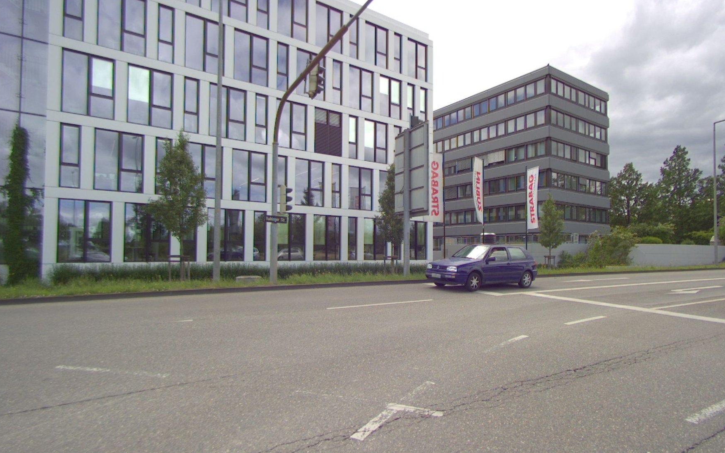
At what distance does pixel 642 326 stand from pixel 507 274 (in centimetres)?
600

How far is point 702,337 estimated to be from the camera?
6270 millimetres

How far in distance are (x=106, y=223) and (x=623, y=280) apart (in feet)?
77.1

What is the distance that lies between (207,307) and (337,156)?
69.1 feet

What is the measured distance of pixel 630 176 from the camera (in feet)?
228

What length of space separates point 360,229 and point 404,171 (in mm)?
13614

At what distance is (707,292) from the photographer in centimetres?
1163

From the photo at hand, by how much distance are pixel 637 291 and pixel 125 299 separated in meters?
13.7

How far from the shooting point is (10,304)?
838cm

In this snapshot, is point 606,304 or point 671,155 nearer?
point 606,304

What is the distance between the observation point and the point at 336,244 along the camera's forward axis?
28620 mm

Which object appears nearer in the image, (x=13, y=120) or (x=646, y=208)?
(x=13, y=120)

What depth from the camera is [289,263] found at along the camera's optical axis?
2530 cm

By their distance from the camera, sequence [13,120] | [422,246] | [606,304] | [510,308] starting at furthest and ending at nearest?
[422,246], [13,120], [606,304], [510,308]

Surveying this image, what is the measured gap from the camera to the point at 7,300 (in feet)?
28.8

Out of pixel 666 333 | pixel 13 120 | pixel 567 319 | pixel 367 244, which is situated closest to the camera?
pixel 666 333

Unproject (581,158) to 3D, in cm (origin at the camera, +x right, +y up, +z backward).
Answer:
(2692, 799, -4938)

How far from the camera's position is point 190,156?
18.5 m

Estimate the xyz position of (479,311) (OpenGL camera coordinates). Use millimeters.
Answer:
(2415, -1689, -8272)

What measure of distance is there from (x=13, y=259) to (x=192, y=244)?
10.1m

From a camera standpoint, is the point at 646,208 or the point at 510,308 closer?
the point at 510,308

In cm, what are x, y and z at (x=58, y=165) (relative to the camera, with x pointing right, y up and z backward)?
(-1462, 283, -2010)

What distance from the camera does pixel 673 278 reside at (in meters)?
15.8
